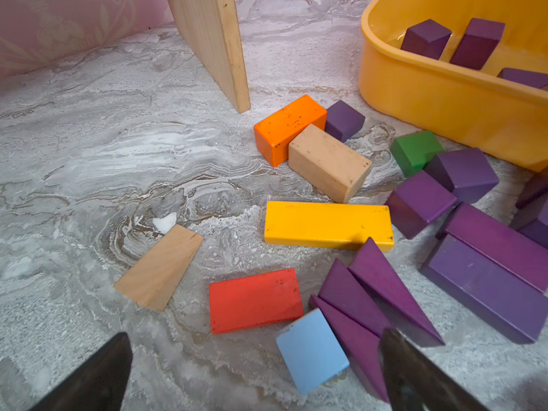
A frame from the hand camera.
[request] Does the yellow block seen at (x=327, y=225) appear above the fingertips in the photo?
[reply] yes
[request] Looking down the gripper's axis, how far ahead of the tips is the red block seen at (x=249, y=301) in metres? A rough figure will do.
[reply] 0.06
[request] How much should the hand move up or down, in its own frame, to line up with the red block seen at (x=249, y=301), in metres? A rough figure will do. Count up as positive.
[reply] -0.04
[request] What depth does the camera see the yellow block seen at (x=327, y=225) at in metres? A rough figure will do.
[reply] 0.18
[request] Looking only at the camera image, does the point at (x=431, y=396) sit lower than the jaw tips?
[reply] yes
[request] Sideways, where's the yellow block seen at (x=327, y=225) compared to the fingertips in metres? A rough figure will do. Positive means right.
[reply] 0.05
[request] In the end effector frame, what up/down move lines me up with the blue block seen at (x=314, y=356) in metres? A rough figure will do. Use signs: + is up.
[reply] -0.04
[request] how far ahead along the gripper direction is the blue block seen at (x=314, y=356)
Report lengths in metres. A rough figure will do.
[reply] 0.02
